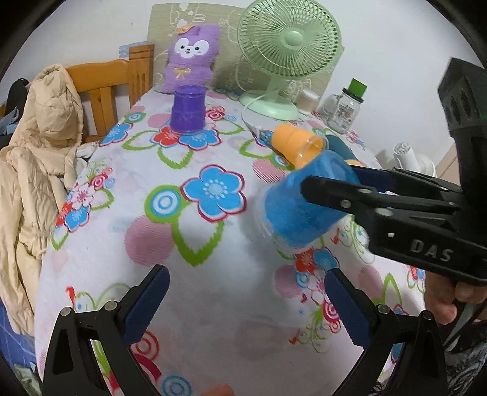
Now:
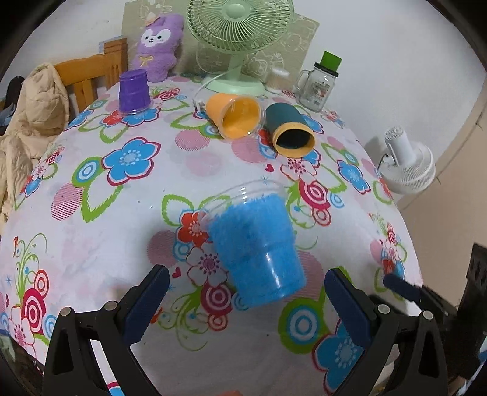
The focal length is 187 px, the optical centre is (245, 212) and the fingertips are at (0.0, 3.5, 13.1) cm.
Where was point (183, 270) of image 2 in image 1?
[307, 295]
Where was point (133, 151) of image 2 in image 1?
[215, 181]
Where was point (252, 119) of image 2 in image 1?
[313, 152]
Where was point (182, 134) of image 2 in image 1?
[257, 164]
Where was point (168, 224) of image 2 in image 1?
[286, 259]
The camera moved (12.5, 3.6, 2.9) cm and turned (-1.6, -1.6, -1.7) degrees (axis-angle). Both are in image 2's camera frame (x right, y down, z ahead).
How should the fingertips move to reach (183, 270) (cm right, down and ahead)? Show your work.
Same point in image 1: (307, 295)
Lens distortion: too large to triangulate
Estimated depth ~ 15.4 cm
Right of the camera ~ -5.5 cm
Down from the camera ~ 5.1 cm
Offset = (right, down, depth) - fingertips = (-5.5, 5.1, 15.4) - (0.0, 3.5, 13.1) = (-5.5, 1.6, 2.3) cm
Between the fingers? no
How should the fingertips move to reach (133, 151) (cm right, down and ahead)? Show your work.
Same point in image 1: (215, 181)
Lens distortion: too large to triangulate
Estimated depth ~ 21.8 cm
Right of the camera ~ -15.7 cm
Down from the camera ~ -8.6 cm
Offset = (right, down, depth) - fingertips = (-15.7, -8.6, 21.8) - (0.0, 3.5, 13.1) = (-15.7, -12.1, 8.7) cm
Between the fingers? no
